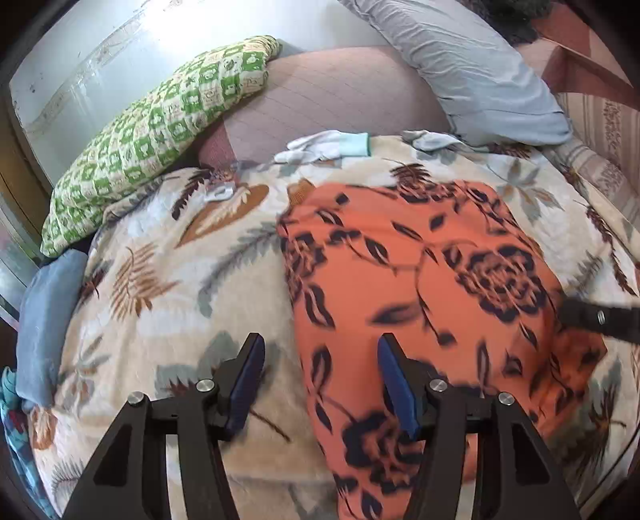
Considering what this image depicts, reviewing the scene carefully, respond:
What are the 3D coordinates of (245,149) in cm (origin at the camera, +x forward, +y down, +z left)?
(43.5, -25.3, 14.8)

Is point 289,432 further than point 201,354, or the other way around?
point 201,354

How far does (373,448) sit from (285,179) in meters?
0.385

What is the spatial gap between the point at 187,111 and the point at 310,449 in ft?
1.646

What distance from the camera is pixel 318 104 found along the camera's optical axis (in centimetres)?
39.0

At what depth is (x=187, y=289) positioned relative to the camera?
10.81 inches

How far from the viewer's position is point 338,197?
0.720 feet

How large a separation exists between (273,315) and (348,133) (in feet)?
1.185

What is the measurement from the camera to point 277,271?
0.268 m

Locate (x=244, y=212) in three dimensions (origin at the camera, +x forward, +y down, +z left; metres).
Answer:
(0.348, -0.093, 0.112)

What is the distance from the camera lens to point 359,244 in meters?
0.177

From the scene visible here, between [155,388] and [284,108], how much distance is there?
493mm

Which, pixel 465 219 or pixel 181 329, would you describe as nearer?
pixel 465 219

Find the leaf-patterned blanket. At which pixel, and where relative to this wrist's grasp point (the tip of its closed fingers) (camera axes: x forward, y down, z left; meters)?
[168, 288], offset (0.150, -0.017, 0.198)

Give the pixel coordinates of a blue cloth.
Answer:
(44,320)

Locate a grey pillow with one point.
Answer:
(460, 68)

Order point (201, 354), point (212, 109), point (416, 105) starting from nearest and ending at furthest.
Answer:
1. point (201, 354)
2. point (212, 109)
3. point (416, 105)

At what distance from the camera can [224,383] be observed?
77mm

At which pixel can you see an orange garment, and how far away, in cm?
(420, 280), 15.6 cm

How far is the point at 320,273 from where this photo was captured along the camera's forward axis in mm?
176

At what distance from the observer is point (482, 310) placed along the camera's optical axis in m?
0.136

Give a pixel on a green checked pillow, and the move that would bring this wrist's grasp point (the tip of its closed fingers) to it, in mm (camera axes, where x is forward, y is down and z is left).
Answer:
(160, 132), offset (188, -292, 286)
